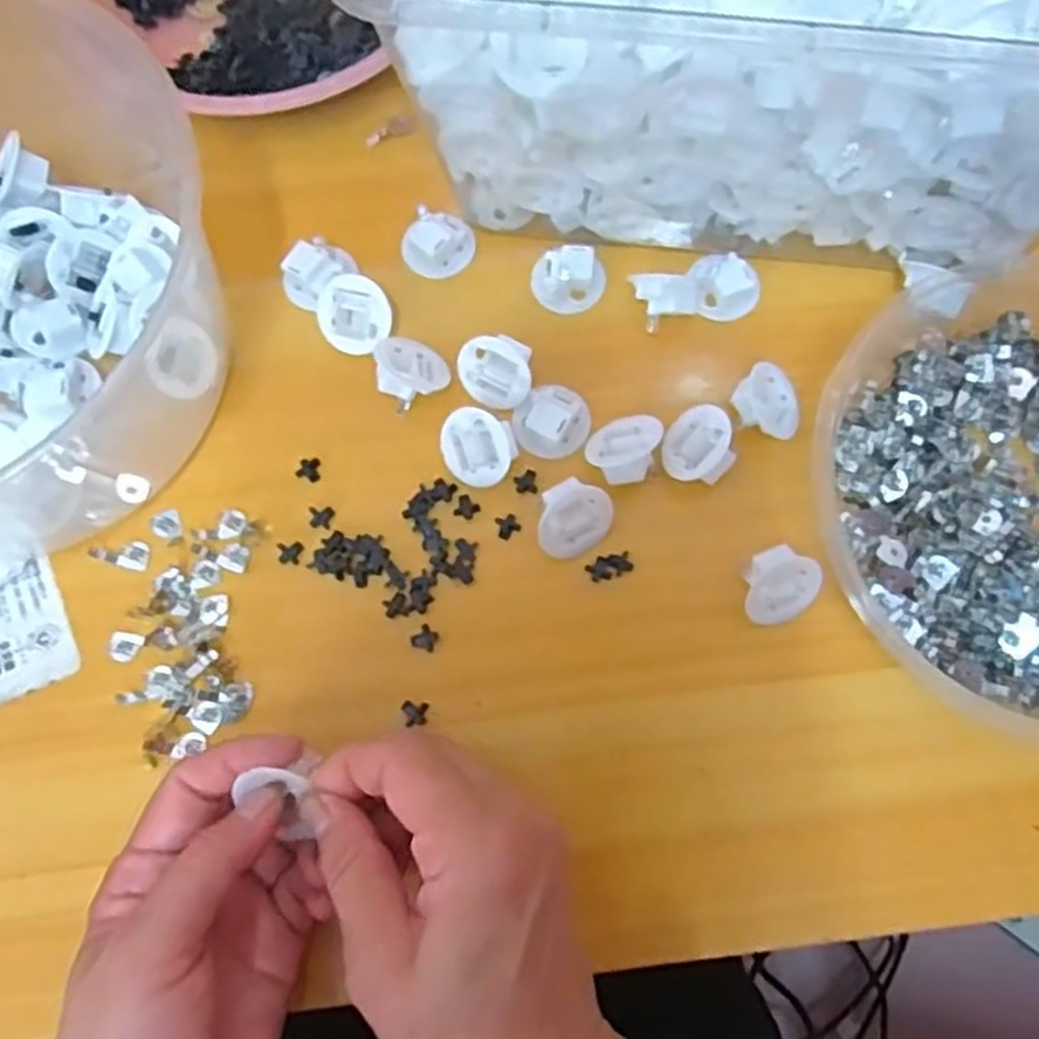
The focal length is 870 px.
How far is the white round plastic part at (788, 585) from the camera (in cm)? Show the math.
Edge pixels: (782, 544), (782, 623)
Physical span ≈ 3.1 cm
Apparent span = 623 - 544 = 79 px
Depth = focal length × physical span / apparent span = 870 × 3.1 / 79 = 34.1 cm
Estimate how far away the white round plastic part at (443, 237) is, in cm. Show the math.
Edge pixels: (404, 232), (473, 259)
Physical span ≈ 3.3 cm
Apparent span = √((473 - 404)² + (259 - 232)²) = 74 px
Depth = focal length × physical span / apparent span = 870 × 3.3 / 74 = 38.8 cm
